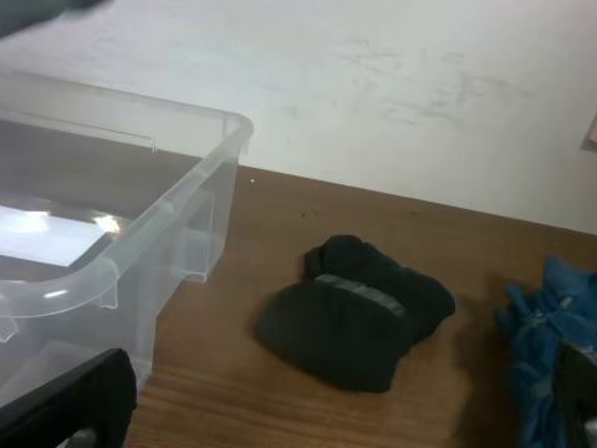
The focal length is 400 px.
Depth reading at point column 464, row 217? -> 60.3 cm.
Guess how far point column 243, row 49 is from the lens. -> 56.3 cm.
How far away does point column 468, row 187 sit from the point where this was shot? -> 61.5 cm.
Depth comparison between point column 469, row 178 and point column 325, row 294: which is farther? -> Point column 469, row 178.
